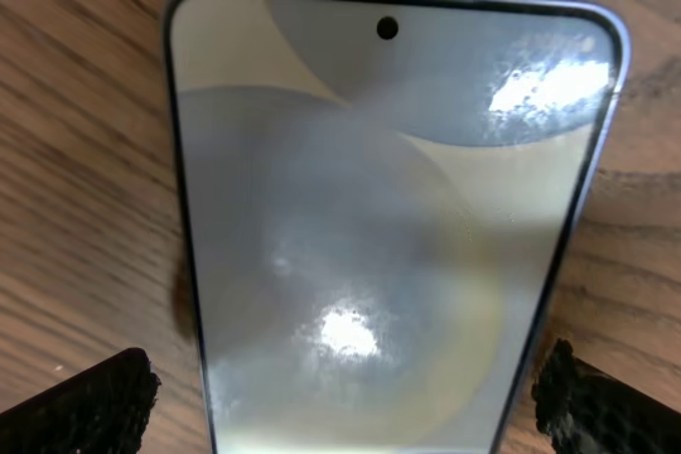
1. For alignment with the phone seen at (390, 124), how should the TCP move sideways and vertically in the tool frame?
Right: 0 inches and up: 2 inches
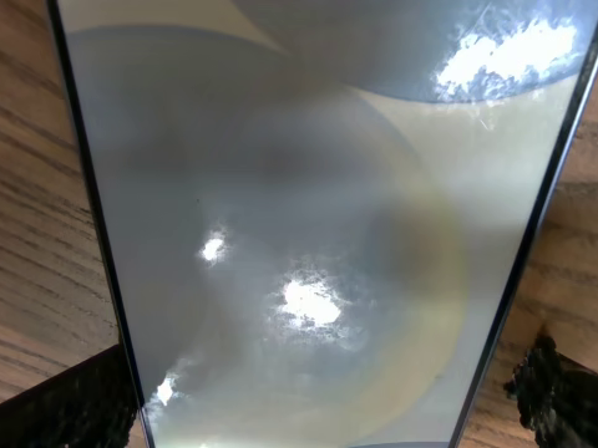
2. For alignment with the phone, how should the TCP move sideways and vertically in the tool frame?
Left: 0 inches and up: 2 inches
